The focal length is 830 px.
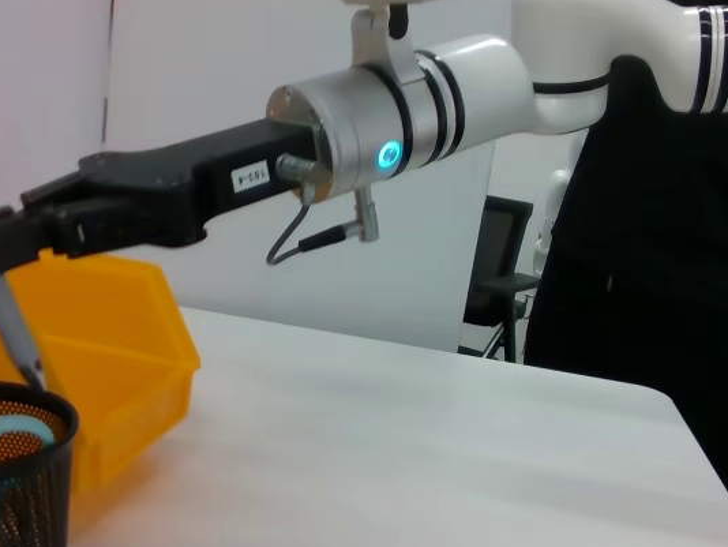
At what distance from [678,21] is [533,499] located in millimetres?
308

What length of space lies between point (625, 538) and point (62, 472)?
0.351m

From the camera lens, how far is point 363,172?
0.393 meters

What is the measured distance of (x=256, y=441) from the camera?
57.8cm

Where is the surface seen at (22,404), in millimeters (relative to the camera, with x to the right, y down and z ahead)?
(-148, 57, 362)

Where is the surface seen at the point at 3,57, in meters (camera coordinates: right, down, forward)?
(-0.283, -0.169, 0.665)

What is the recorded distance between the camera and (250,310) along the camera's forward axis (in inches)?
35.02

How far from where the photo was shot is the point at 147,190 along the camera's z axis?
347 millimetres

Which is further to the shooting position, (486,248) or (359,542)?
(486,248)

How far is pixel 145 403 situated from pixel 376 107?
21.7cm

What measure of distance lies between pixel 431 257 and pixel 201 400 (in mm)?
326

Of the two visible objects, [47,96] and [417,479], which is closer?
[417,479]

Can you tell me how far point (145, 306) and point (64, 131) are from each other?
0.320m

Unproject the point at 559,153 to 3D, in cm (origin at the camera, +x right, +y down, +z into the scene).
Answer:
(53.4, -32.8, 228.0)

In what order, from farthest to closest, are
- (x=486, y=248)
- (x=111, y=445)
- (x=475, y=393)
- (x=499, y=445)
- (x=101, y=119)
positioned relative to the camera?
(x=486, y=248) → (x=101, y=119) → (x=475, y=393) → (x=499, y=445) → (x=111, y=445)

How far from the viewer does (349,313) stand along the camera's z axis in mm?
887

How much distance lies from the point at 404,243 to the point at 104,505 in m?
0.468

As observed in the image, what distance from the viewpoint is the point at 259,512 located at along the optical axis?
19.04 inches

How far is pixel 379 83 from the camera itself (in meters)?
0.395

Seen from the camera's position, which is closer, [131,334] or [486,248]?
[131,334]

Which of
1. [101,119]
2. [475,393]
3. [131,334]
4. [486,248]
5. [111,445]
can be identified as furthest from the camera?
[486,248]

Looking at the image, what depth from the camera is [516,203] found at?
6.287ft

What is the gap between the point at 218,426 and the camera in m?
0.595
